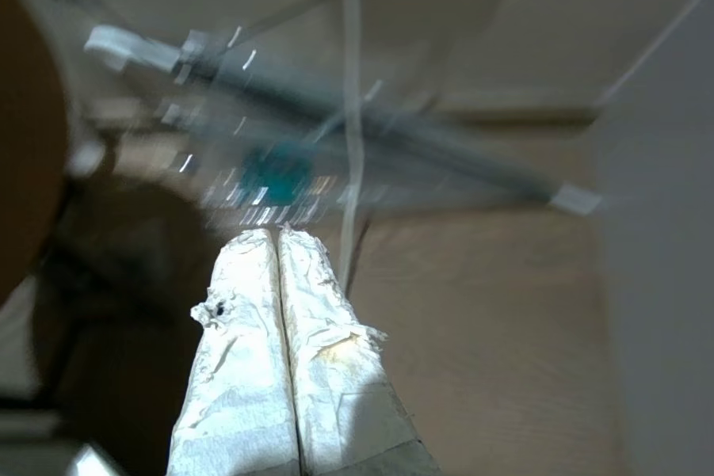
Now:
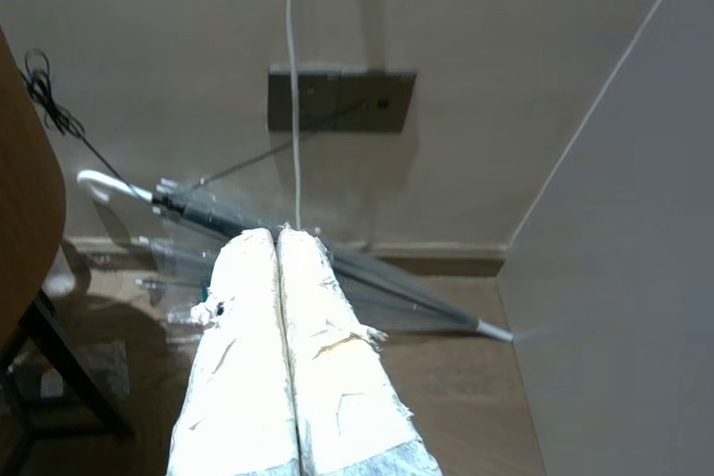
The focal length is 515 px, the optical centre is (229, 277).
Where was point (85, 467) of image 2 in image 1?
[131, 351]
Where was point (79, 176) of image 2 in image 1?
[86, 43]
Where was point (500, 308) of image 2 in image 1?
[582, 174]
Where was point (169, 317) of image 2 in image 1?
[206, 194]
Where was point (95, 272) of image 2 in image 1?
[123, 142]
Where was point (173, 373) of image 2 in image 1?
[213, 256]
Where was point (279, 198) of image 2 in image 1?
[331, 51]
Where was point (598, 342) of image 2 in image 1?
[707, 229]
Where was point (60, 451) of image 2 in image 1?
[106, 336]
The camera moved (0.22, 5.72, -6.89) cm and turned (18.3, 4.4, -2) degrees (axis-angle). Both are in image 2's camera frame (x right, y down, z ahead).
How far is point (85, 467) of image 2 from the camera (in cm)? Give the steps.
Match in image 1: (131, 351)
Lens distortion: small
Corrected for the turn = (131, 351) rotated by (-18.3, -4.4, 2) degrees = (70, 532)
Disparity in y = 532 - 467 = 65 px
Pixels from centre = 532 - 277 = 255 px
Depth = (focal length * move down - pixels from centre * move ahead) / disparity = (515 * 5.72 - 255 * (-6.89)) / 65 = (2945.8 - (-1756.95)) / 65 = 4702.75 / 65 = 72.3 cm
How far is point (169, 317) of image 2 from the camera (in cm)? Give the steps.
Match in image 1: (206, 194)
Lens distortion: small
Corrected for the turn = (206, 194) rotated by (-18.3, -4.4, 2) degrees = (166, 358)
Disparity in y = 358 - 317 = 41 px
Pixels from centre = 358 - 277 = 81 px
Depth = (focal length * move down - pixels from centre * move ahead) / disparity = (515 * 5.72 - 81 * (-6.89)) / 41 = (2945.8 - (-558.09)) / 41 = 3503.89 / 41 = 85.5 cm
